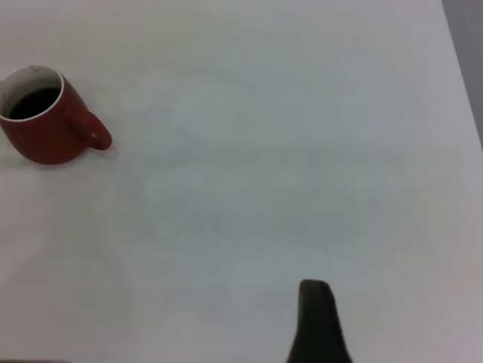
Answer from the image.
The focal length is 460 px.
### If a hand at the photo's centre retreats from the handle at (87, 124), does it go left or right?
right

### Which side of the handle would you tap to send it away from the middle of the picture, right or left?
right

